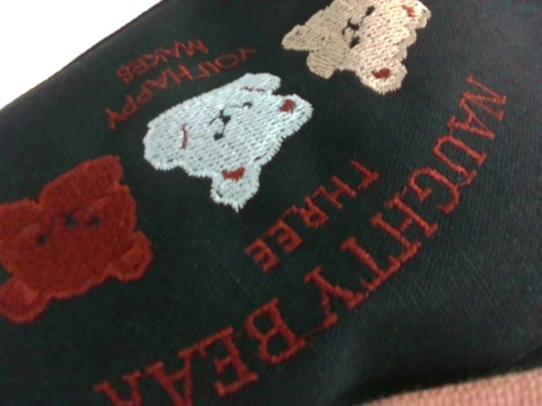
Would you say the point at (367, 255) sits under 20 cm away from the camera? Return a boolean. true
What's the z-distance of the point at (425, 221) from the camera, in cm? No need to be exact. approximately 11 cm
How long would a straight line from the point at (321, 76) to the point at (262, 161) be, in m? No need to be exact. approximately 0.03 m
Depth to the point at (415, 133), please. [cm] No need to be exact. approximately 12 cm
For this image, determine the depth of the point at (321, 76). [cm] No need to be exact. approximately 14 cm
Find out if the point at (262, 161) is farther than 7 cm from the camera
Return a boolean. true
